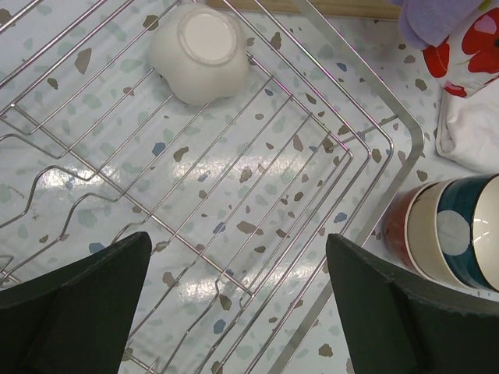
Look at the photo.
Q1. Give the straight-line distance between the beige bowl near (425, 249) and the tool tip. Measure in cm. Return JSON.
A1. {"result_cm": 23.7}

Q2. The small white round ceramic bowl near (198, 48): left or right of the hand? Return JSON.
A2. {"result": "left"}

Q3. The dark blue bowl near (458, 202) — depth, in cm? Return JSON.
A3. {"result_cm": 27.7}

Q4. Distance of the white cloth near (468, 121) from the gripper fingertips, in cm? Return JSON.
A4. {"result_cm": 41.3}

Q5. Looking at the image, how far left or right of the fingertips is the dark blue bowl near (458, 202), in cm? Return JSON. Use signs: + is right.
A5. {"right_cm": 19.6}

